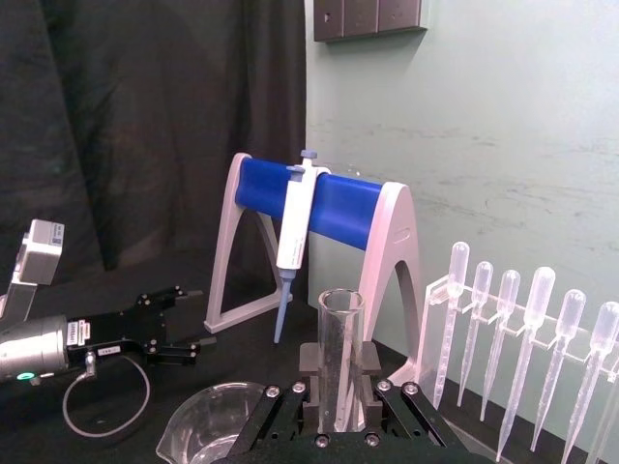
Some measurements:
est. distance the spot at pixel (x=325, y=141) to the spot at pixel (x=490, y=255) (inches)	18.2
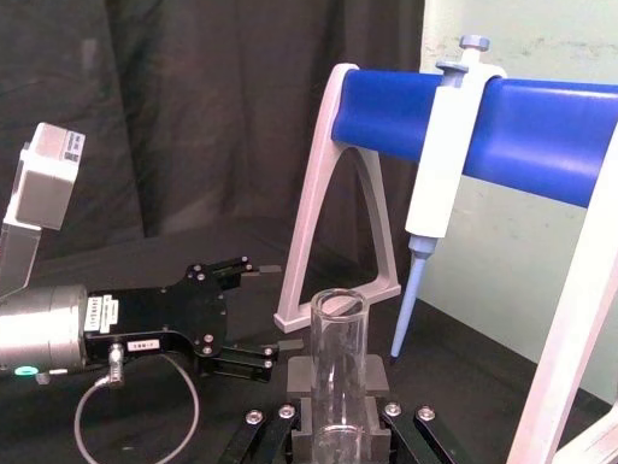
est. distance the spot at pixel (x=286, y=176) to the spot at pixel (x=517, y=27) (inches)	16.7
